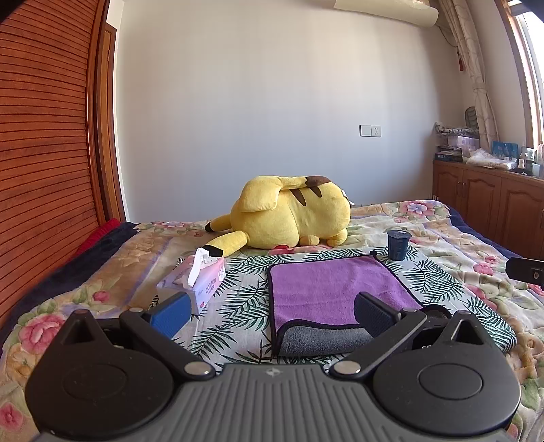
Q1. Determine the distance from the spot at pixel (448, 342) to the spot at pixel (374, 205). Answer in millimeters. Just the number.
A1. 1081

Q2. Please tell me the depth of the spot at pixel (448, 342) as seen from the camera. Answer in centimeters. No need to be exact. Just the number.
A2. 6

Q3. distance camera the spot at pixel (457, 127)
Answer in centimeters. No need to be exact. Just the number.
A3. 157

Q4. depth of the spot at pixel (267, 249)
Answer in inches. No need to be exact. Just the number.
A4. 30

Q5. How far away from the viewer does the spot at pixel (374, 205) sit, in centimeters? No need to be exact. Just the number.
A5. 106

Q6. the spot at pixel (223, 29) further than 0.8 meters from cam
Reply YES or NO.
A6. YES

